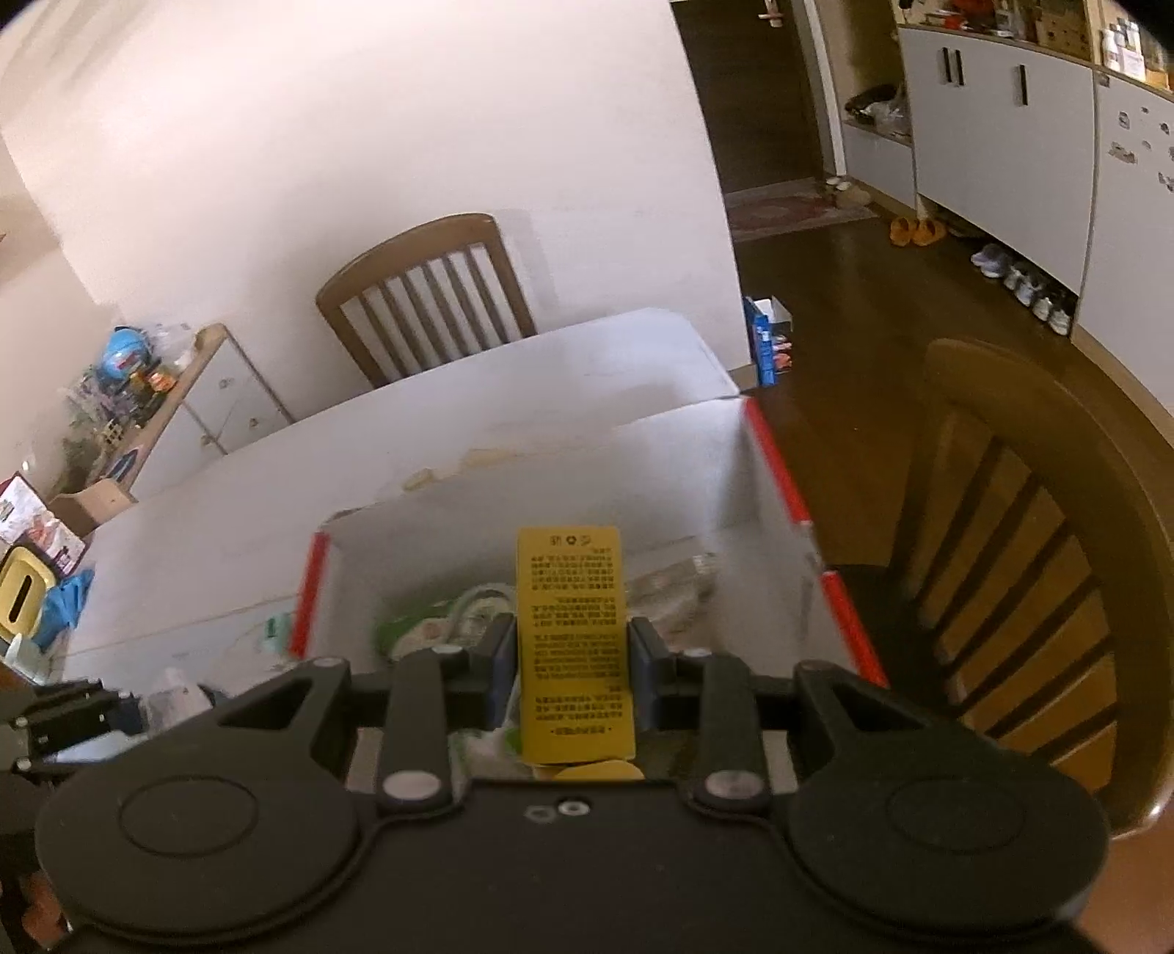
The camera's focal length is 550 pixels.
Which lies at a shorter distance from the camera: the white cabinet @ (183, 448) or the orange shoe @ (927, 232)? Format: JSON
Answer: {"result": "white cabinet"}
